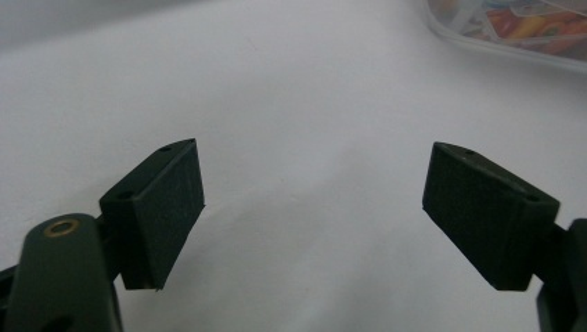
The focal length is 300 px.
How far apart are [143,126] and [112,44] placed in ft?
0.185

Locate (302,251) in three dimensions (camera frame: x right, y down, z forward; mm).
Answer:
(4, 35, 123)

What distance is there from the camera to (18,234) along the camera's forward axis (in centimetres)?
10.7

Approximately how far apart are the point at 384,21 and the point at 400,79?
0.186 feet

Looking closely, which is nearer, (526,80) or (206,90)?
(206,90)

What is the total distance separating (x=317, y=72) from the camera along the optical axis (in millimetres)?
175

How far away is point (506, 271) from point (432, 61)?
0.164m

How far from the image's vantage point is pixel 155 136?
0.448ft

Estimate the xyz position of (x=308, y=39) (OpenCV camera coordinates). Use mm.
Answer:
(9, -80, 188)

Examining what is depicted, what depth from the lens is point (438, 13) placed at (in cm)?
21.5

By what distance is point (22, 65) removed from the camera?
142 mm

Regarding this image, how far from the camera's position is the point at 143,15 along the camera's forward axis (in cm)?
17.2

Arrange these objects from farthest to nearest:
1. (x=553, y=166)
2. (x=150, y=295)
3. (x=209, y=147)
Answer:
(x=553, y=166) → (x=209, y=147) → (x=150, y=295)

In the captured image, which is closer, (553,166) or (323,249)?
(323,249)

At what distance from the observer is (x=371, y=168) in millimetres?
150

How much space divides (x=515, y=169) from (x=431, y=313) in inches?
3.98

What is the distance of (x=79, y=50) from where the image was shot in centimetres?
15.2
